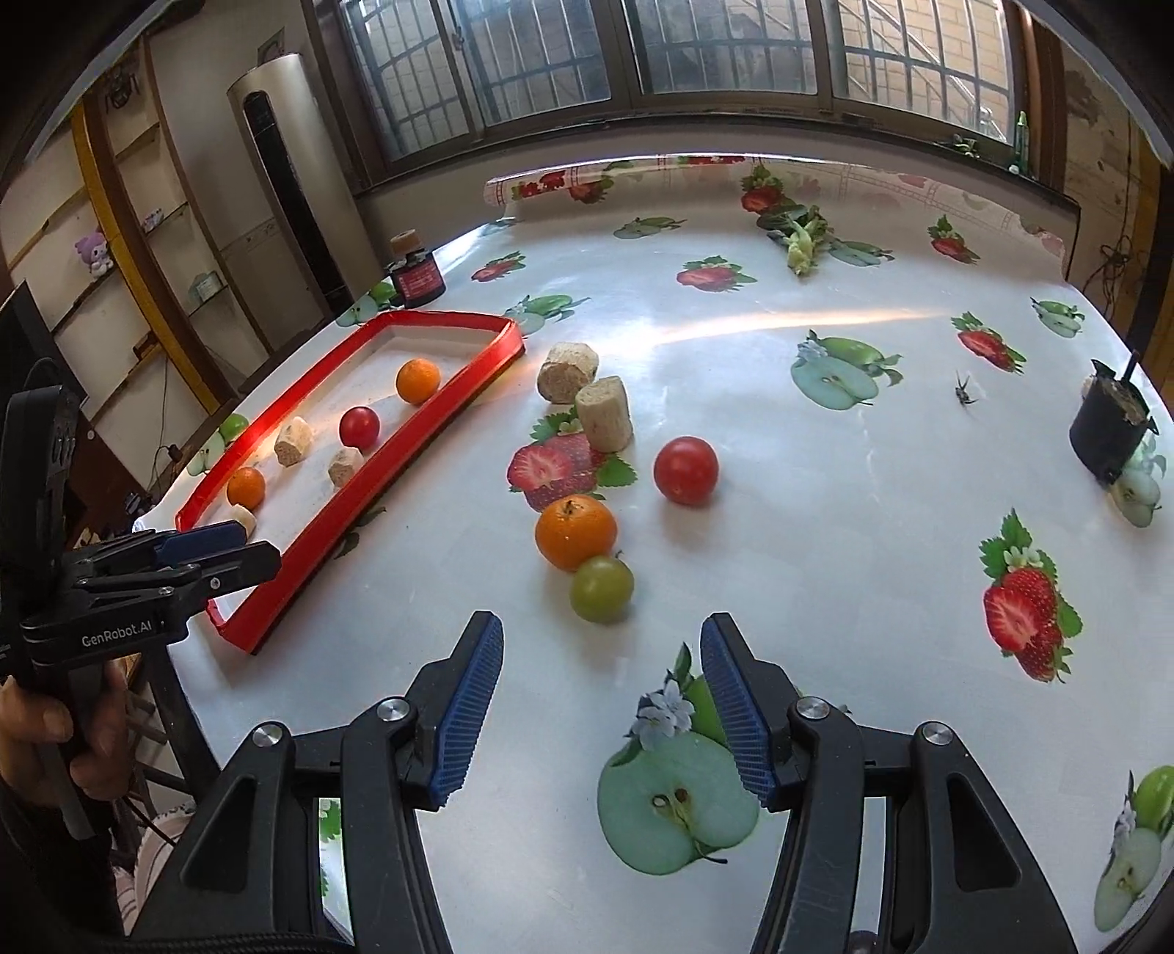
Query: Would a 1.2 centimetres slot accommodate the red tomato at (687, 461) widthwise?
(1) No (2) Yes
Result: 1
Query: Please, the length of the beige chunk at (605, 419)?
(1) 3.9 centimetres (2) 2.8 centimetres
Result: 1
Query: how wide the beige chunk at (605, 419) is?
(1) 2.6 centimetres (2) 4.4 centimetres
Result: 1
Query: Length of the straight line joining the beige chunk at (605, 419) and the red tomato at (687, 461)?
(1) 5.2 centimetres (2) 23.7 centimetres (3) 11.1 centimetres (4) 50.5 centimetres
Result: 1
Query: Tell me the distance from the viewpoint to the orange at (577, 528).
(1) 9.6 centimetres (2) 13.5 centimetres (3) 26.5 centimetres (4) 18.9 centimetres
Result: 4
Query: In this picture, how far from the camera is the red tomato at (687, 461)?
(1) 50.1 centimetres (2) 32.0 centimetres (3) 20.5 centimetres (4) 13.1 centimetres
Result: 3
